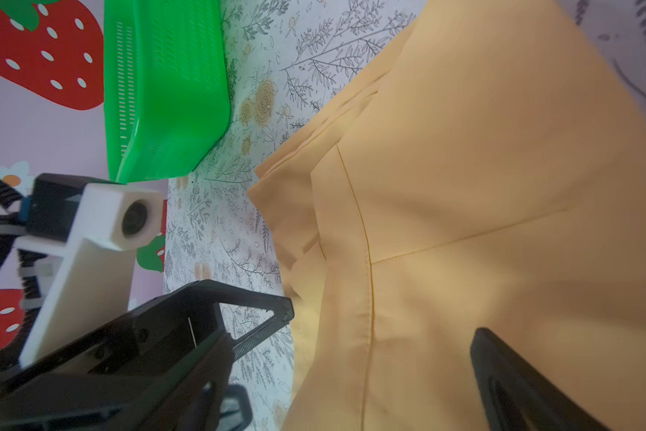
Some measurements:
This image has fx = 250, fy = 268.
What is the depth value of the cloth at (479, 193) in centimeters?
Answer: 10.8
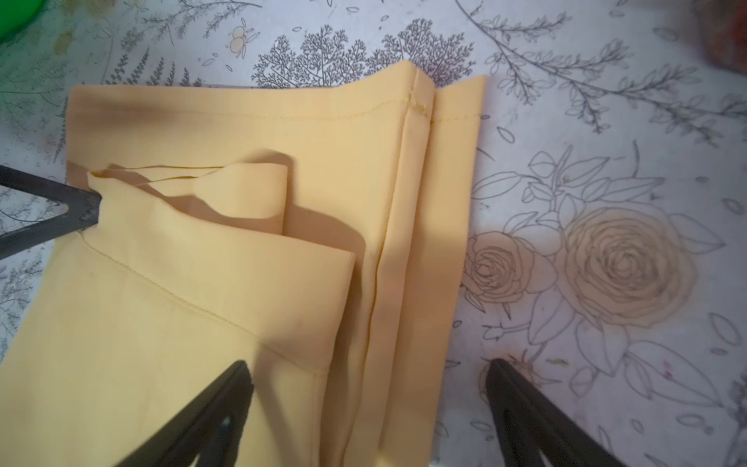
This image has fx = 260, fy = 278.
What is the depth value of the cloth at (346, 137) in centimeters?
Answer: 11.6
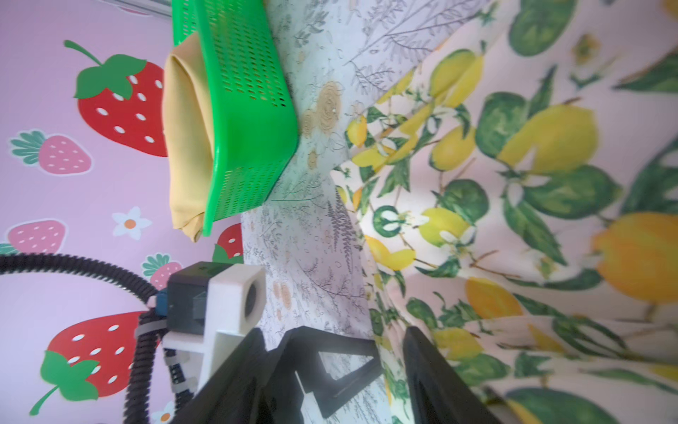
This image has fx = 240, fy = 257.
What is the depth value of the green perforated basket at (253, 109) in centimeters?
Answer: 23.3
